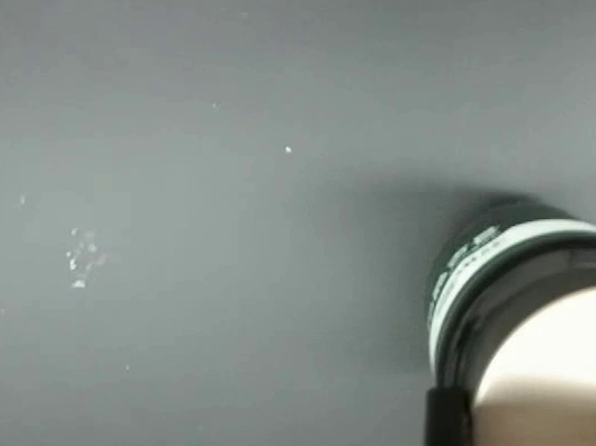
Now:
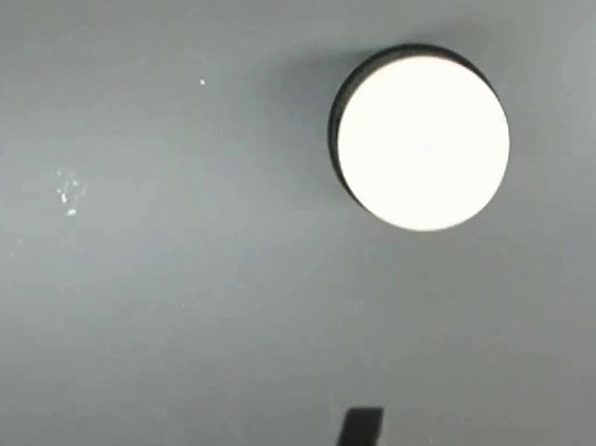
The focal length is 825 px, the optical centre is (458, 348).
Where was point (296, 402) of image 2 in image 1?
out of view
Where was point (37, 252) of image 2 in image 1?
[26, 318]
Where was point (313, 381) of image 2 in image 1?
out of view
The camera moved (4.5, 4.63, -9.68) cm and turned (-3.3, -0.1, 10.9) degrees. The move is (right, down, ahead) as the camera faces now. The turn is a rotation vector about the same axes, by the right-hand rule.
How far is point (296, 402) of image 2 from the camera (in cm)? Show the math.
Same point in image 1: out of view, so can't triangulate
Depth: about 41.5 cm
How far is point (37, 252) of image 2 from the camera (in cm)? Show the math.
Same point in image 1: (26, 318)
Lens distortion: small
Corrected for the turn = (26, 318) rotated by (3.3, 0.1, -10.9) degrees = (25, 353)
Shift in y = 353 - 252 = 101 px
Pixels from centre = 353 - 348 = 5 px
Depth = (focal length * move down - pixels from centre * move ahead) / shift = (825 * 4.63 - 5 * (-9.68)) / 101 = (3819.75 - (-48.4)) / 101 = 3868.15 / 101 = 38.3 cm
